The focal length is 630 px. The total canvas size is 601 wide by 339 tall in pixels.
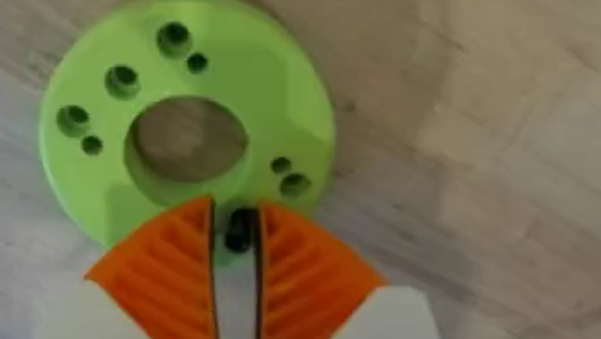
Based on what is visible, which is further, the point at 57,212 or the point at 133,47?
the point at 57,212

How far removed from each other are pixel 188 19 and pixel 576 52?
4.74 inches

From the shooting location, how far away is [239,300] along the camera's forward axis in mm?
236

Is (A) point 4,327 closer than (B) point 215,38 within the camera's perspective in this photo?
No

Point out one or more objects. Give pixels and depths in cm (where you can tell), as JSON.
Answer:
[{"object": "screw", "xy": [241, 231]}, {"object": "lime disc", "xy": [110, 114], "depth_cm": 17.8}]

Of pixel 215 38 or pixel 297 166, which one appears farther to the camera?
pixel 297 166

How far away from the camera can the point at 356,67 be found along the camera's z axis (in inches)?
7.95

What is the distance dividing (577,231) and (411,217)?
0.199ft

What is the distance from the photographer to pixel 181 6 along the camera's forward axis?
0.555ft

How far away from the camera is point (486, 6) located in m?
0.20

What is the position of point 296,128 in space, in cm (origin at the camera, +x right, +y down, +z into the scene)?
(-0.2, -1.3, 20.5)

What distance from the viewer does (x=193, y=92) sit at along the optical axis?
0.18m

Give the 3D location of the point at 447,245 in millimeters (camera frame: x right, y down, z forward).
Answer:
(53, 28, 235)

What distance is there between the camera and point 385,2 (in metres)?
0.19

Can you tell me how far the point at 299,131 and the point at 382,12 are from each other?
4.4cm

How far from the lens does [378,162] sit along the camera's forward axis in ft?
0.71

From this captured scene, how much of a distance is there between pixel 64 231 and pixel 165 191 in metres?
0.04

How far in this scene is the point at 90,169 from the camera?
185 millimetres
